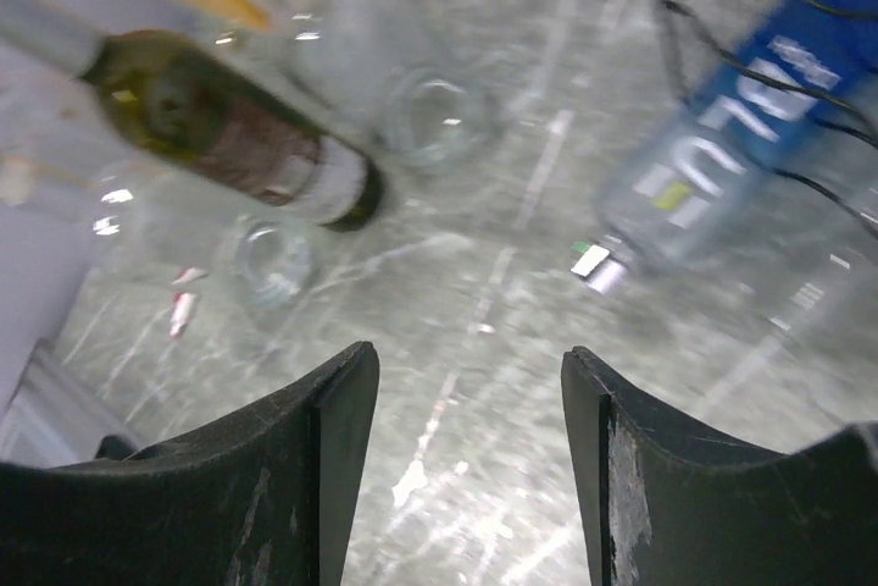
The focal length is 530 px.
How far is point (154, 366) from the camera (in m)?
0.55
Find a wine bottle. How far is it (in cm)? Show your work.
Pixel: (181, 104)
Edges: (143, 148), (206, 52)
Apparent size = sqrt((206 - 143)^2 + (148 - 52)^2) = 115 px
Actual size: about 6.7 cm
Distance = focal length * actual size / apparent size = 530 * 6.7 / 115 = 30.9 cm
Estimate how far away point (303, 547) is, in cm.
9.2
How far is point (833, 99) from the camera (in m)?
0.27
